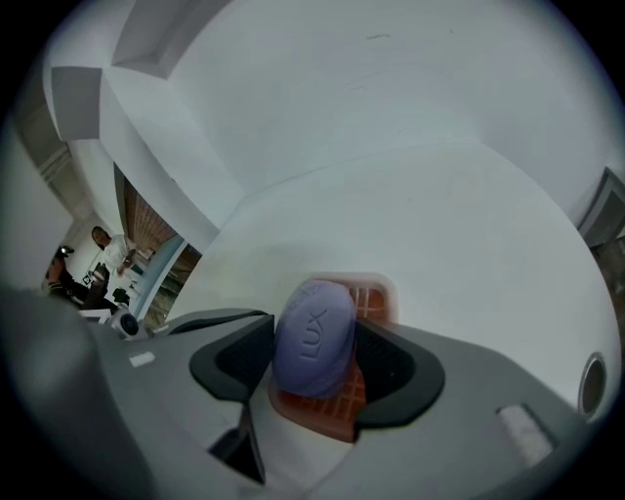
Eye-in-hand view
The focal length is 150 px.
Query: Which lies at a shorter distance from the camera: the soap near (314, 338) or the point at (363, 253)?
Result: The soap near (314, 338)
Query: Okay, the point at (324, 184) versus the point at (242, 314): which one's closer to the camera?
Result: The point at (242, 314)
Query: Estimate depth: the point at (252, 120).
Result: 313 mm
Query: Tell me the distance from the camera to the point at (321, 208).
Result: 272 mm
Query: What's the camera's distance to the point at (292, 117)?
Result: 299 mm
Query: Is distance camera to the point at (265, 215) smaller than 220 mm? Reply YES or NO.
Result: NO
